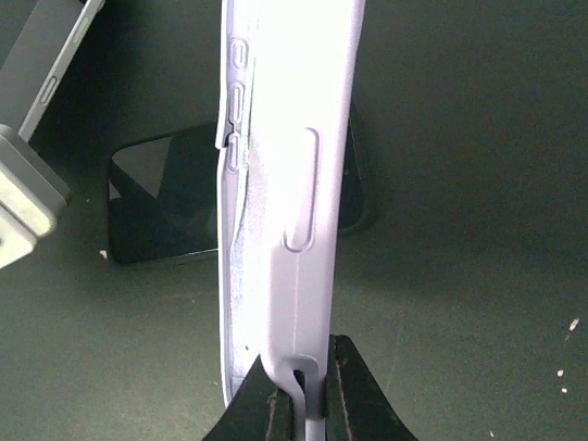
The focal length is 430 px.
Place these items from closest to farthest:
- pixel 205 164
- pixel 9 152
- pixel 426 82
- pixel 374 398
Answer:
pixel 374 398
pixel 9 152
pixel 426 82
pixel 205 164

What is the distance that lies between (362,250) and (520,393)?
0.297ft

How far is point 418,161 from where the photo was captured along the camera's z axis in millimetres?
206

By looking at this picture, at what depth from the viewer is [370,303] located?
0.669 feet

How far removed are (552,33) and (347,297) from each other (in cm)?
15.8

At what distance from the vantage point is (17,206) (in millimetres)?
155

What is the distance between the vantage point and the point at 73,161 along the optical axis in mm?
270

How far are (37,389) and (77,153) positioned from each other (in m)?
0.146

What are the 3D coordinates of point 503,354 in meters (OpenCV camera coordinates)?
(0.091, 0.058, 0.184)

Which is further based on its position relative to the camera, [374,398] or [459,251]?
[459,251]

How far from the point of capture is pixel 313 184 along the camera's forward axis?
2.42 inches

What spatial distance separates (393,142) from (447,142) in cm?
2.5

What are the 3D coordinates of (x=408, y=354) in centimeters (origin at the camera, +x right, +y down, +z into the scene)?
(5.2, 6.2, 19.6)

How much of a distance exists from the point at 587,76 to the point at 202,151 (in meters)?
0.194

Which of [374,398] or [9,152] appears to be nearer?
[374,398]

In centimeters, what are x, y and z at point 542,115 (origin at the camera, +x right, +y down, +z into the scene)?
(11.4, -4.8, 19.2)

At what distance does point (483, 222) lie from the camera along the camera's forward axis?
0.636 ft

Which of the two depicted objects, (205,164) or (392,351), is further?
(205,164)

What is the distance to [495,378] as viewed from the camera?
18.4cm

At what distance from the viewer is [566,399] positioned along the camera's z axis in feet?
0.574

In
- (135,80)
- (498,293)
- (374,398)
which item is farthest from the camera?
(135,80)

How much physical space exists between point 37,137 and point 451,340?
28.1 cm

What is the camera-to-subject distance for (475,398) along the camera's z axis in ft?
0.607
